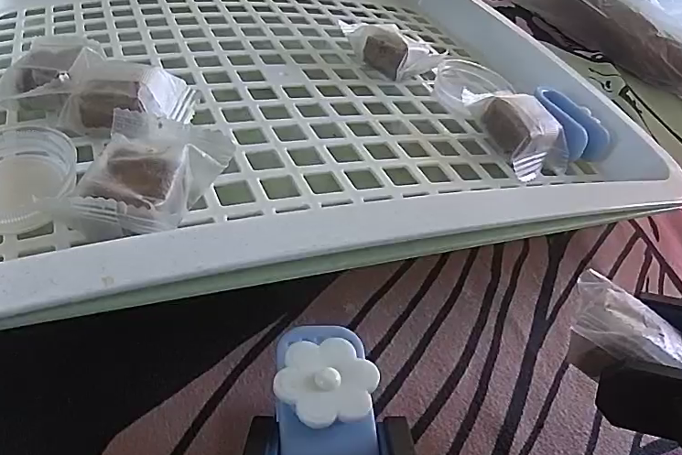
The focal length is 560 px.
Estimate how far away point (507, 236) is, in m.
0.166
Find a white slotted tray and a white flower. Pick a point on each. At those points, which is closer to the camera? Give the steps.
White slotted tray: at (353, 168), depth ≈ 20.0 cm
White flower: at (328, 384), depth ≈ 11.7 cm
Depths: 11.7 < 20.0
Closer to the camera: white flower
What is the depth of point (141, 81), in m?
0.176
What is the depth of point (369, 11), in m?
0.326
